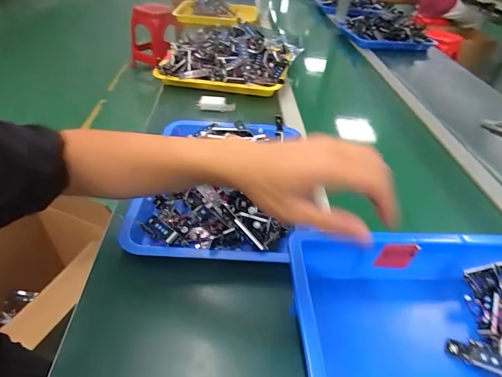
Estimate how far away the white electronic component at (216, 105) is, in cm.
75.4
